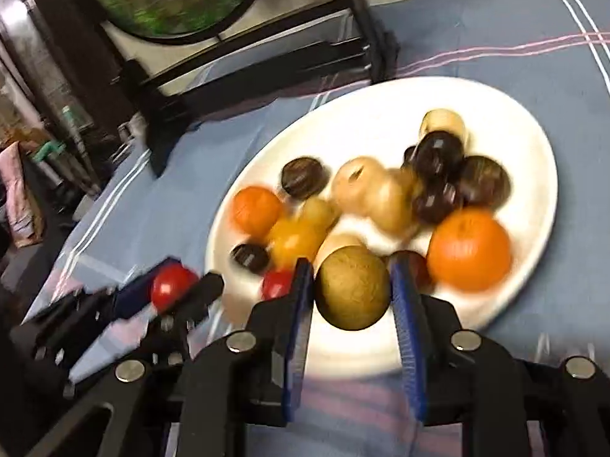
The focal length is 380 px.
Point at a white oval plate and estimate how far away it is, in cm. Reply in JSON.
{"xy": [375, 119], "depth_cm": 33.7}
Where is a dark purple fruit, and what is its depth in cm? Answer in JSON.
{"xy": [440, 197], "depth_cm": 21.4}
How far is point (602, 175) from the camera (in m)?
0.21
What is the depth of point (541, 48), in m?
0.32
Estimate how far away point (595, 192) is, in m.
0.20
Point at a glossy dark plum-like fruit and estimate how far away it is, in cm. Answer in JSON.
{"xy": [485, 183], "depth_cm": 22.6}
